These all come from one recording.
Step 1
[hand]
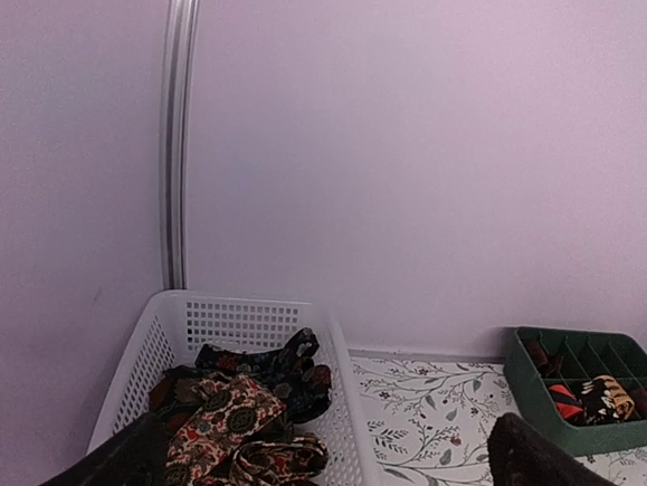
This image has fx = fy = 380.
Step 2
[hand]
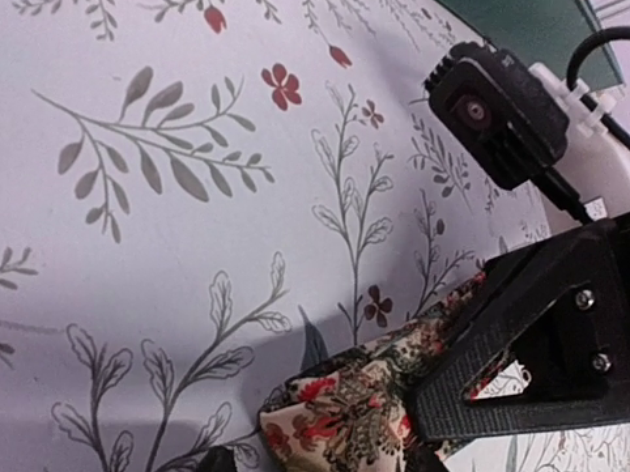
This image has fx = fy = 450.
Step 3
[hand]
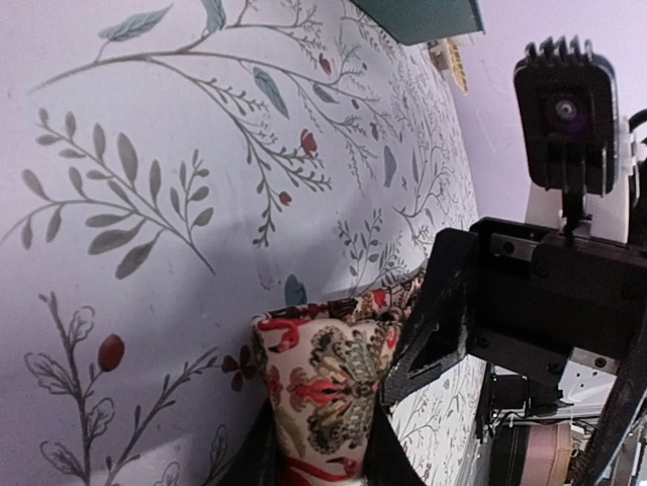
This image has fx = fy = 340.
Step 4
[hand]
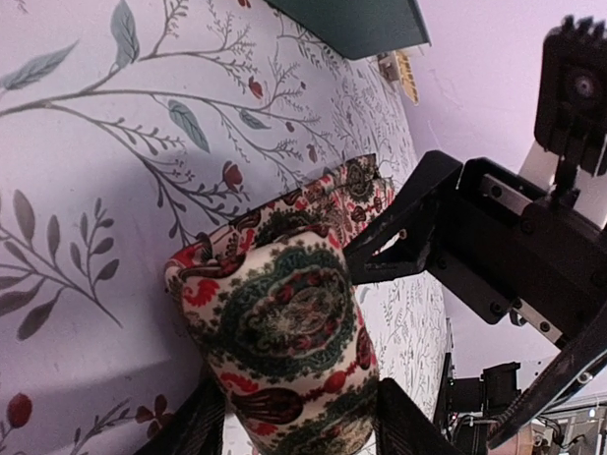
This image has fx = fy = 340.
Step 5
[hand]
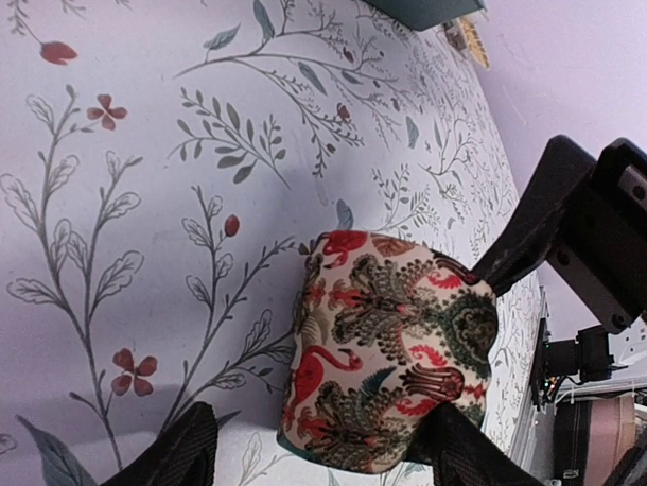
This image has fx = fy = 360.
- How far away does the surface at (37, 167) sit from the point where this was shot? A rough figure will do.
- About 3 inches from the camera.
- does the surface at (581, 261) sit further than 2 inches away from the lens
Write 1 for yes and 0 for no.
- 1
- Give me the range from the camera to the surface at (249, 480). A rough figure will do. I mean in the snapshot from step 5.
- About 4 inches.
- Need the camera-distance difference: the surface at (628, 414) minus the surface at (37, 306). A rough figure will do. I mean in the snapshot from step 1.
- About 6 inches further away.
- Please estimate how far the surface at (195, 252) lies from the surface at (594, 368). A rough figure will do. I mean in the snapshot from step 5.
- The distance is about 23 inches.
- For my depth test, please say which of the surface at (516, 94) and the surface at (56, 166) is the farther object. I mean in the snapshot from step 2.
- The surface at (516, 94) is farther.
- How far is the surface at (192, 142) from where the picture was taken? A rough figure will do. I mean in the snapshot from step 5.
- The camera is 4 inches from the surface at (192, 142).
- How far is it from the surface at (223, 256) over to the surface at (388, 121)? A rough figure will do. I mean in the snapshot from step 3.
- About 7 inches.
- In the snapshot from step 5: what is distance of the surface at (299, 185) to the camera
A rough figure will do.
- About 6 inches.
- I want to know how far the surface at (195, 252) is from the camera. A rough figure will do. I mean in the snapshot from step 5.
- Roughly 4 inches.
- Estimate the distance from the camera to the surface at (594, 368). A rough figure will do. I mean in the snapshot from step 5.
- The camera is 17 inches from the surface at (594, 368).
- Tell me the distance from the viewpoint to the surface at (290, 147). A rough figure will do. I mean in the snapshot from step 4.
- 7 inches.
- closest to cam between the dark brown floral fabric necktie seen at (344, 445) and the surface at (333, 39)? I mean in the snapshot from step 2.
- The closer one is the dark brown floral fabric necktie seen at (344, 445).
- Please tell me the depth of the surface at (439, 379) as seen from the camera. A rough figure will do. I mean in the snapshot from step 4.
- About 19 inches.
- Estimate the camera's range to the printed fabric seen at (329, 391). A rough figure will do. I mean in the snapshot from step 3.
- Estimated at 3 inches.
